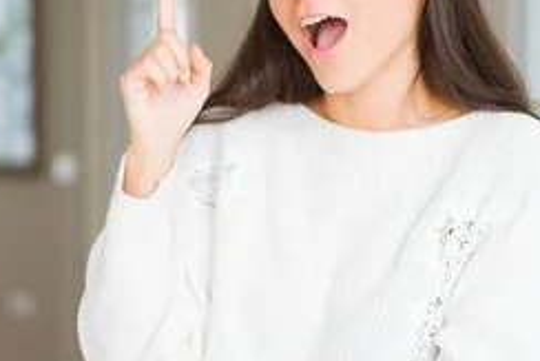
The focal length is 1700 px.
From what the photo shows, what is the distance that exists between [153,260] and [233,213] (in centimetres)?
10

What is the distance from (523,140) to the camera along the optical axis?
5.10 ft

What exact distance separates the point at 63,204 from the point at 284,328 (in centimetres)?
473

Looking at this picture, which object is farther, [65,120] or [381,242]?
[65,120]

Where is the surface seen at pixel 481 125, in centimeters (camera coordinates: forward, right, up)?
(158, 19, 5)

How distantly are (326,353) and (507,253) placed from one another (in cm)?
19

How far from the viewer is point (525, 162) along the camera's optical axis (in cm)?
153

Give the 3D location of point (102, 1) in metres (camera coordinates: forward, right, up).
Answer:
(5.94, -0.58, 0.63)

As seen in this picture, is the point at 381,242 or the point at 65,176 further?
the point at 65,176

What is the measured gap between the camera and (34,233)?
6.53 meters

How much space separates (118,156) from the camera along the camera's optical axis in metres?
5.83

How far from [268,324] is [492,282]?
0.22 meters

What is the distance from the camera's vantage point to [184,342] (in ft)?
5.34

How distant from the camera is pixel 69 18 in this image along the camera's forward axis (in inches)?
245

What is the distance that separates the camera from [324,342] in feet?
5.08

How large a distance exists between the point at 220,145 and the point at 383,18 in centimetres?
22

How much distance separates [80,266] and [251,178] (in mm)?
4428

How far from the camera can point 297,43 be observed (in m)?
1.62

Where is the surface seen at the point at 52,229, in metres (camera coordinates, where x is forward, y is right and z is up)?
(6.35, -0.82, -0.18)

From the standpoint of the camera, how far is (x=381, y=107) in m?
1.64
